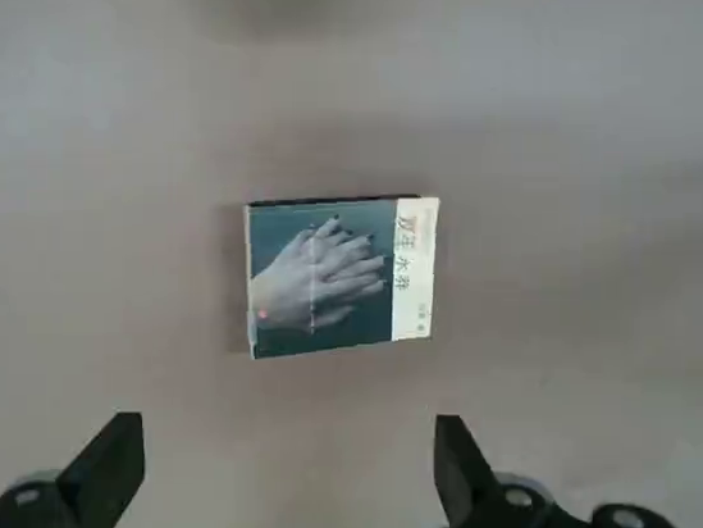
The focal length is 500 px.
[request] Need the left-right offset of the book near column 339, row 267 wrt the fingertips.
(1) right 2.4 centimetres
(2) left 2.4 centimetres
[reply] (1) right 2.4 centimetres
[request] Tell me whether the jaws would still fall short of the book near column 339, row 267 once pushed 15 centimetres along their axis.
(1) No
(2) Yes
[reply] (2) Yes
